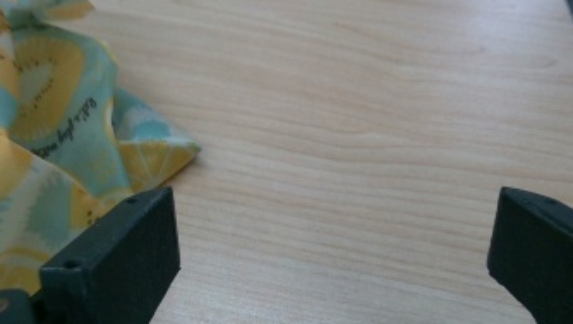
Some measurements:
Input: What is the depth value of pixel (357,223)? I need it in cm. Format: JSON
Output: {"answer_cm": 15.8}
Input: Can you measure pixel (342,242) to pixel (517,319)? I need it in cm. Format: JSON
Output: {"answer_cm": 7.1}
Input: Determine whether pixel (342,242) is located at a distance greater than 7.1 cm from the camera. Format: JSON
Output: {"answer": true}
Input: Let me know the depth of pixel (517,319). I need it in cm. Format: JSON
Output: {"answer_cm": 13.2}
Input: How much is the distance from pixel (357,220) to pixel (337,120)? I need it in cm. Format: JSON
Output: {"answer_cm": 5.9}
